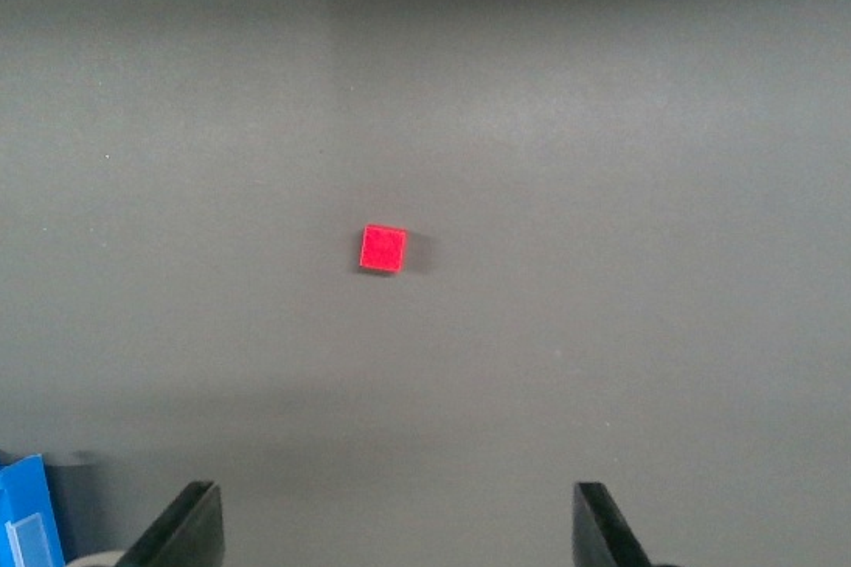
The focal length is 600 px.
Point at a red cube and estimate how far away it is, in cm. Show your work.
Position in the image: (384, 243)
Opposite edges: (362, 245), (405, 251)
Span in pixels = sqrt((405 - 362)**2 + (251 - 245)**2) = 43 px
Physical span ~ 3.9 cm
Distance from the camera = focal length * physical span / span in pixels = 600 * 3.9 / 43 = 54.4 cm
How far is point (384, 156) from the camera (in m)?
0.548
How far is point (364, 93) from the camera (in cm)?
54.0
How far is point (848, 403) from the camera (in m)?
0.579
